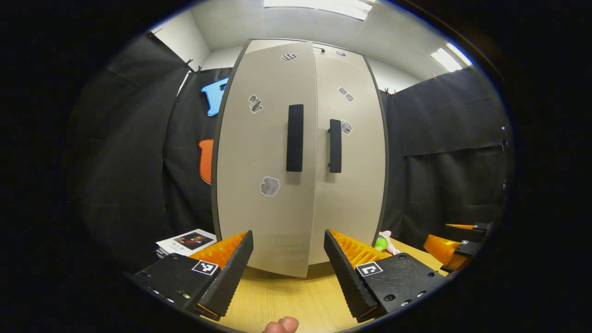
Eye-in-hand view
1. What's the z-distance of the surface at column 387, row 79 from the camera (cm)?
101.0 cm
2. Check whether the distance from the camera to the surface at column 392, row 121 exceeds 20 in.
Yep
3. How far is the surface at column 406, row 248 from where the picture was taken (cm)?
45.1 cm
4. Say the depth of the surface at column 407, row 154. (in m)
0.797 m
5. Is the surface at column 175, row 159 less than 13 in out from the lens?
Nope
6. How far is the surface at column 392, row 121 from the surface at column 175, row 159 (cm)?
142.2 cm
